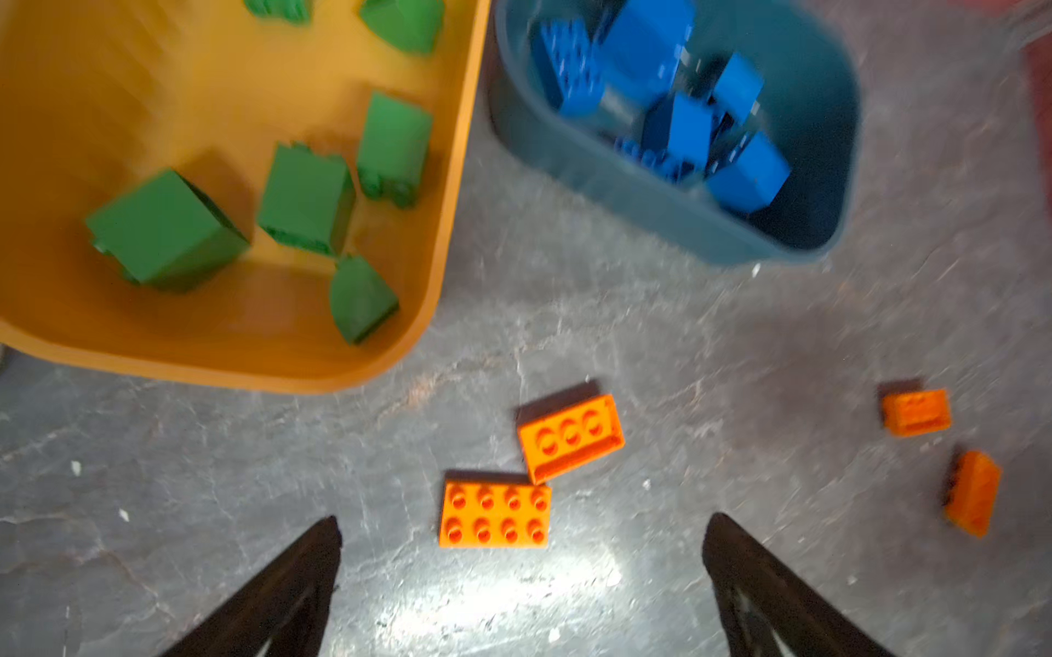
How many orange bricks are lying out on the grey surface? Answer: Four bricks.
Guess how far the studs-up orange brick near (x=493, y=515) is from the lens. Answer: 0.214 meters from the camera.
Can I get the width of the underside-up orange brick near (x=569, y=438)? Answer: I'd say 0.036 meters.
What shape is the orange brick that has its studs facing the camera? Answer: It is rectangular.
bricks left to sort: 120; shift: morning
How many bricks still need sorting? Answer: There are 120 bricks left to sort.
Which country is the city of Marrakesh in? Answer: Marrakesh is in Morocco.
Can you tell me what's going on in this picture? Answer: A gripper's dark fingertips hover over a grey, marbled surface with toy bricks scattered on it, near a yellow-orange bin of green bricks and a blue bin of blue bricks.
